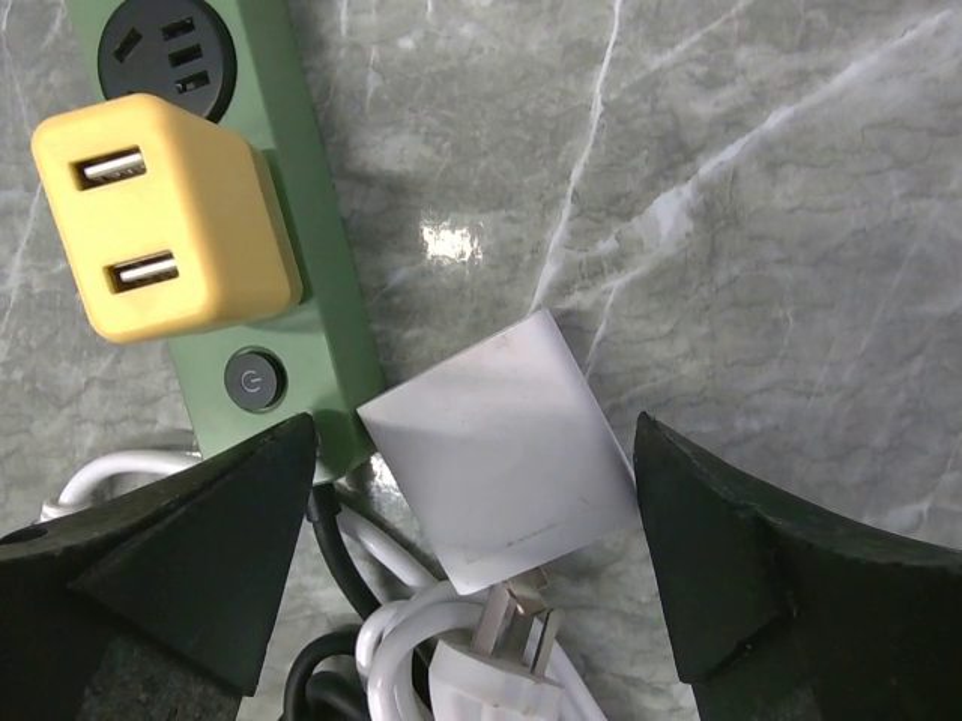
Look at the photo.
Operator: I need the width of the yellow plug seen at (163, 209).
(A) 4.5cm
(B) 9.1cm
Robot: (A)
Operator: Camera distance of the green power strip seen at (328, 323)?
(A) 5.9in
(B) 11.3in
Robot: (A)
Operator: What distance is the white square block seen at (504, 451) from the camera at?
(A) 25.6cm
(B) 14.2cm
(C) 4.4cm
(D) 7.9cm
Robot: (B)
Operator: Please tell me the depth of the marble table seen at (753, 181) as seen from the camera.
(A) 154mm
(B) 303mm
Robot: (A)
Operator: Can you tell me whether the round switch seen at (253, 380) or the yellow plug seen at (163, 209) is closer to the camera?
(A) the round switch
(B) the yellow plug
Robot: (B)
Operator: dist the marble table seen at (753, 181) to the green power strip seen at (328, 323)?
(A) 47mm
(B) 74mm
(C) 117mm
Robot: (C)
